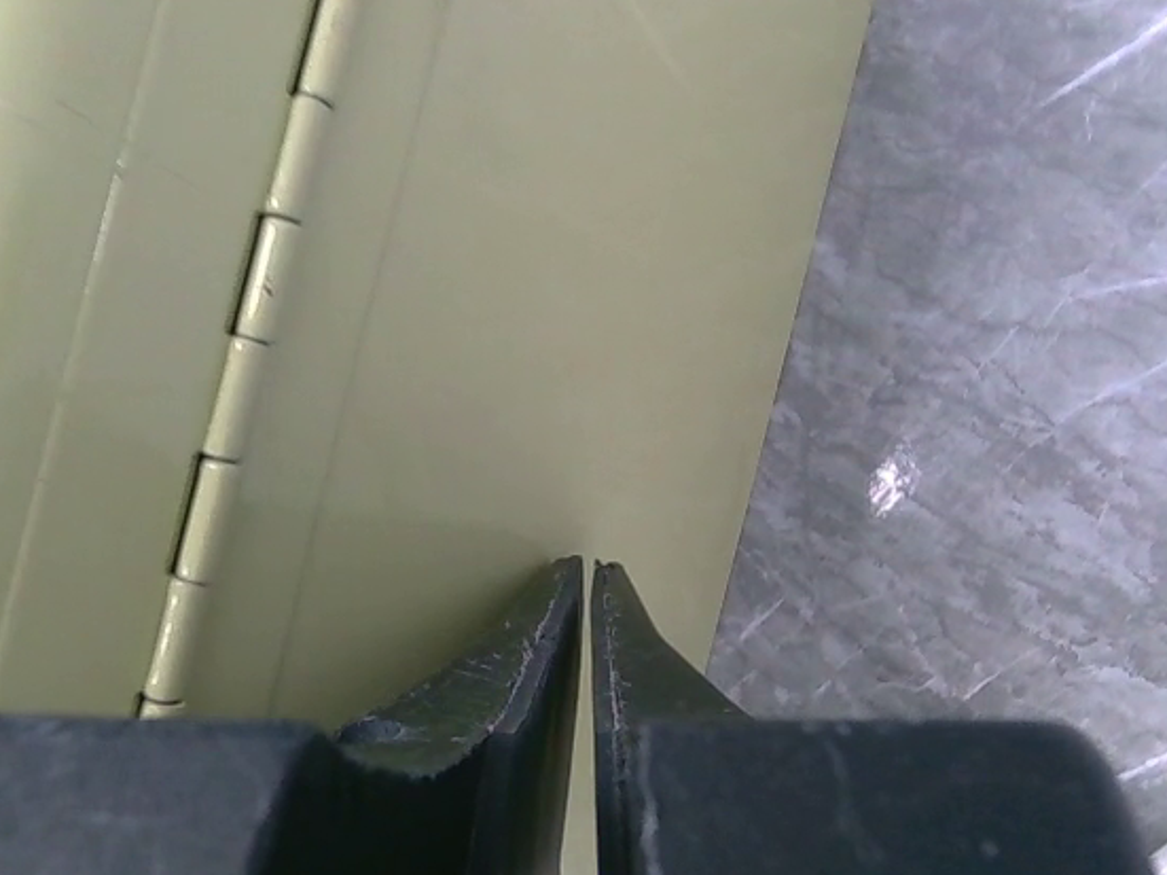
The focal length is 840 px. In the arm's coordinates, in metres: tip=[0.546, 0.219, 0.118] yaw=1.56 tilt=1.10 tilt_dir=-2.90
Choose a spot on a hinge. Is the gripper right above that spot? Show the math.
Hinge: at (212, 492)
Spot straight below the gripper: (584, 580)
Offset right in the image ≈ -0.003 m
Offset up in the image ≈ 0.006 m
Image right, in the arm's axes = (cos(yaw), sin(yaw)) = (cos(1.56), sin(1.56)) = (0.011, 1.000)
Image up, in the arm's axes = (-sin(yaw), cos(yaw)) = (-1.000, 0.011)
Move = offset right · image right + offset up · image up = -0.003 · (0.011, 1.000) + 0.006 · (-1.000, 0.011) = (-0.006, -0.003) m
New position = tip + move = (0.546, 0.219) + (-0.006, -0.003) = (0.540, 0.216) m
Length of the move = √((-0.006)² + (-0.003)²) = 0.007 m
Lined up (within 0.02 m)? 0.007 < 0.02, so yes
